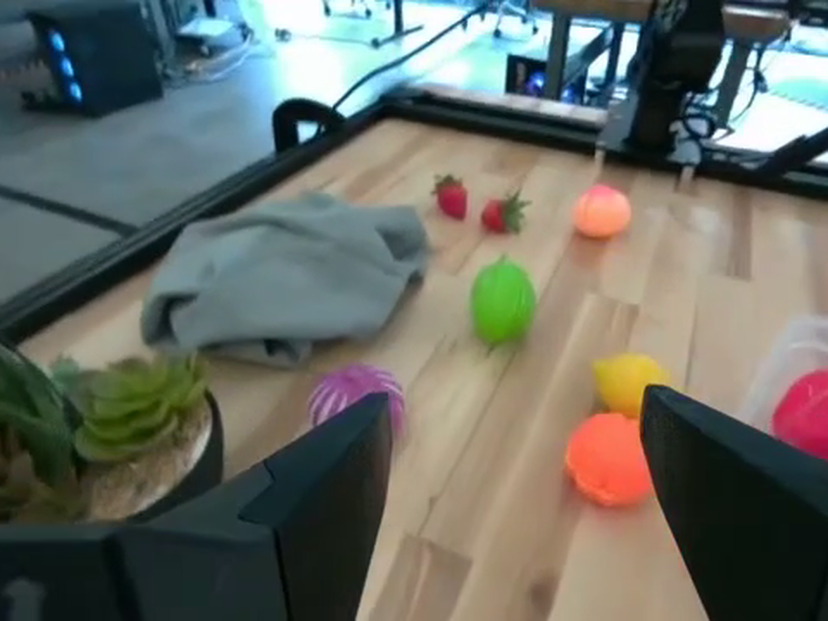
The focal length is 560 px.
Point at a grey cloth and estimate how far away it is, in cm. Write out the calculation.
Pixel: (287, 275)
Edge pixels: (165, 262), (400, 293)
Apparent size = √((400 - 165)² + (293 - 262)²) = 237 px
Real size ≈ 18.3 cm
Distance = focal length × real size / apparent size = 560 × 18.3 / 237 = 43.2 cm
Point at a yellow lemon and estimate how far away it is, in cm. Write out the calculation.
Pixel: (627, 371)
Edge pixels: (604, 402), (647, 357)
Apparent size = √((647 - 604)² + (402 - 357)²) = 62 px
Real size ≈ 3.9 cm
Distance = focal length × real size / apparent size = 560 × 3.9 / 62 = 35.2 cm
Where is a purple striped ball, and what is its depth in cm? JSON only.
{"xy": [359, 380], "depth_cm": 32.5}
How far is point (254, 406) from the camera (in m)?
0.36
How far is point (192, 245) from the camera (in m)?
0.45
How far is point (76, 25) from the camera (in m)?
2.77
